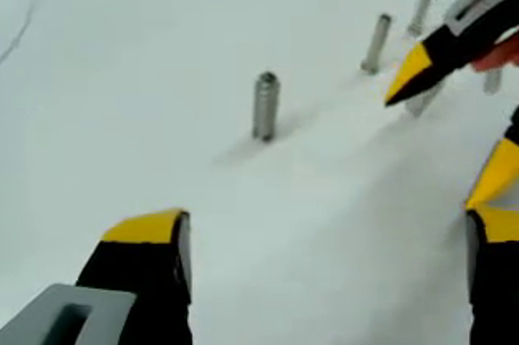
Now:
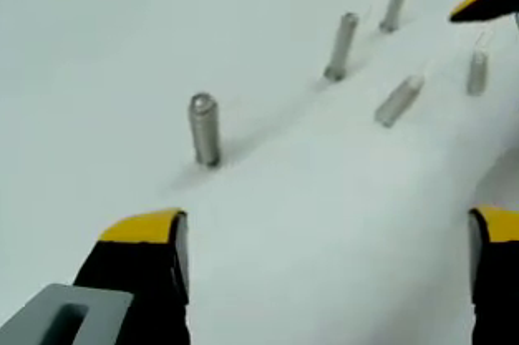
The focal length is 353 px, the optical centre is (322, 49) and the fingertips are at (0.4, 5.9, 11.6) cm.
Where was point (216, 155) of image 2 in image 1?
[271, 130]
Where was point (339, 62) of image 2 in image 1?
[373, 57]
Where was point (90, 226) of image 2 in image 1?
[128, 205]
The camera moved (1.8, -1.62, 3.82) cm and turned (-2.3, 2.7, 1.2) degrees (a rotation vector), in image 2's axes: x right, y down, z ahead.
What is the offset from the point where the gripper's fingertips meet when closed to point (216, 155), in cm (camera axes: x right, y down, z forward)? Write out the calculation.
Match in image 1: (271, 130)
Lens distortion: too large to triangulate
Depth by eye ≈ 19.9 cm
Right of the camera ≈ -6.4 cm
Down from the camera ≈ 6.3 cm
From the fingertips = (right, down, depth) - fingertips = (-6.4, 6.3, 19.9) - (0.4, 5.9, 11.6) = (-6.8, 0.4, 8.3) cm
Between the fingers? no
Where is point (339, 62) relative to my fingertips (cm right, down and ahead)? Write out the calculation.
Match in image 1: (373, 57)
Lens distortion: small
Corrected for the turn = (373, 57) rotated by (2.3, -2.7, -1.2) degrees = (356, 42)
Disparity in y = 42 - 62 = -20 px
Pixels from centre = 42 - 49 = -7 px
Depth = (focal length × move down - pixels from centre × move ahead) / disparity = (353 × (-1.62) - (-7) × 3.82) / (-20) = (-571.86 - (-26.74)) / (-20) = -545.12 / (-20) = 27.3 cm
Right of the camera = (x - centre x) × depth / focal length = (339 - 322) × 27.3 / 353 = 1.3 cm
Down from the camera = (y - centre y) × depth / focal length = (62 - 49) × 27.3 / 353 = 1.0 cm
From the fingertips = (right, down, depth) - fingertips = (1.3, 1.0, 27.3) - (0.4, 5.9, 11.6) = (0.9, -4.9, 15.7) cm
Between the fingers? no
